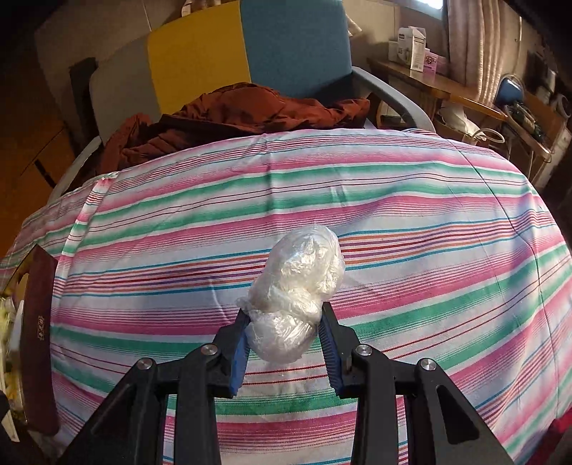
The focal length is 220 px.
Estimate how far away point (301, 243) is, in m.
0.110
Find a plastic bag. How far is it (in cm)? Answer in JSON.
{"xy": [302, 273], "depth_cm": 10.4}
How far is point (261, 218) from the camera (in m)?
0.213
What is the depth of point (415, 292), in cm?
15.6
